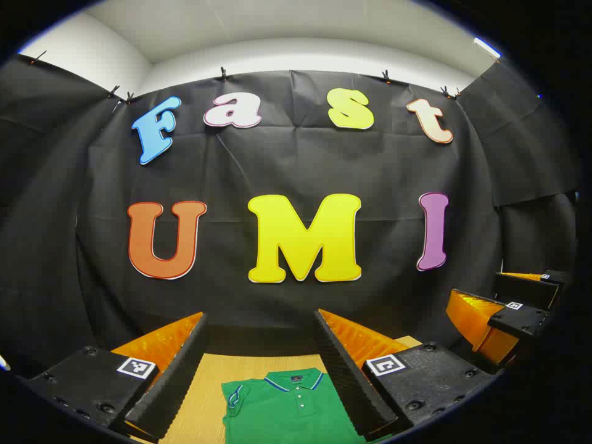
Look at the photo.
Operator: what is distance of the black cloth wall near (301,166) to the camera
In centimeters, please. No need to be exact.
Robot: 58 centimeters
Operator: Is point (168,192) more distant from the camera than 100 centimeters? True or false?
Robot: False
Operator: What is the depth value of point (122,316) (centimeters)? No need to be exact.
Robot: 43 centimeters
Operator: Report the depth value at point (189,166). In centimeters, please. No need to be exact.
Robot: 53 centimeters
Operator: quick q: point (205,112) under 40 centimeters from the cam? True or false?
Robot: False
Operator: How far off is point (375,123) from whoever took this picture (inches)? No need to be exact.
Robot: 25 inches
